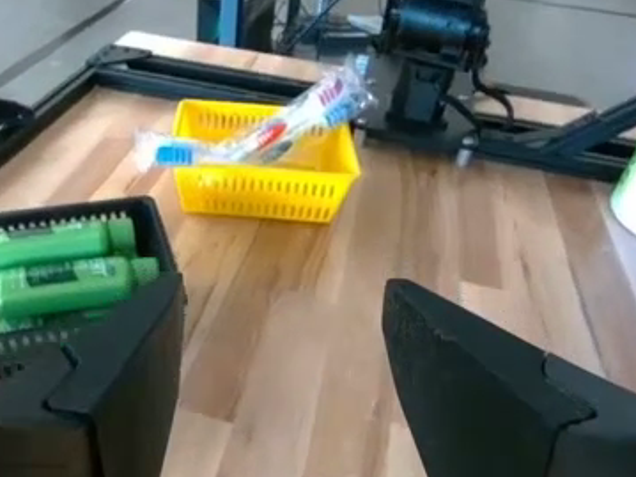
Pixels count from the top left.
what depth is the point at column 509, row 258 at
roughly 0.498 m
What's the distance from my viewpoint to the yellow tray at column 266, row 162?
roughly 0.480 m
Can you tell me whether the point at column 465, row 458 or the black tray at column 38, row 279 is closer to the camera?
the point at column 465, row 458
Which one is closer to the lens, the point at column 36, row 224 or the point at column 505, row 357, in this image?
the point at column 505, row 357
What's the camera's distance to the point at column 465, row 318?
roughly 0.090 m
Quick one: the point at column 270, row 100 nearer the lens than the point at column 567, row 70? Answer yes or no.
yes
What distance separates the point at column 465, row 318 from the black tray at column 38, row 279?
roughly 0.300 m
